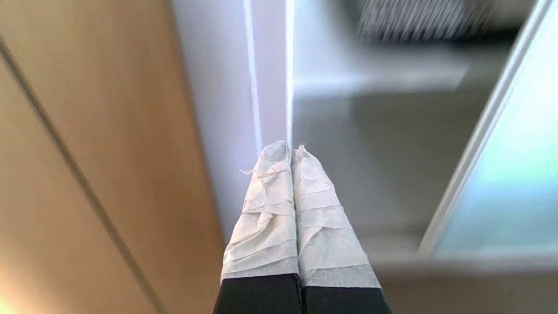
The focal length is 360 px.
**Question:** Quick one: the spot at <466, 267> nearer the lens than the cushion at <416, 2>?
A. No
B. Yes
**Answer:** A

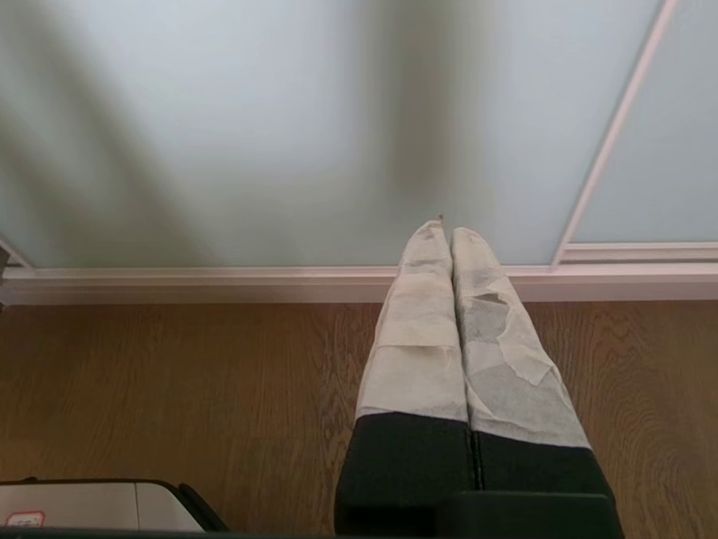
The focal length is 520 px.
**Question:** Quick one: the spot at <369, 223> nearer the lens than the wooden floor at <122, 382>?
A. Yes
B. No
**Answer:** A

